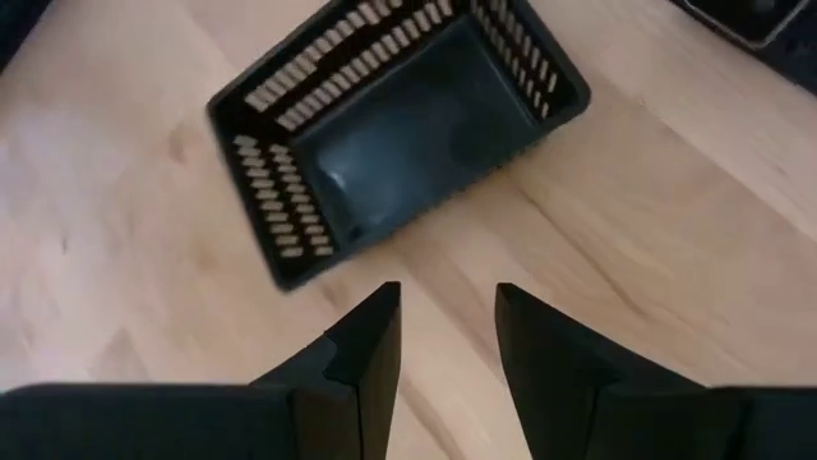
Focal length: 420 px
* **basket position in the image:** column 397, row 122
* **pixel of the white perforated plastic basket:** not in view
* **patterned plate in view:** 0
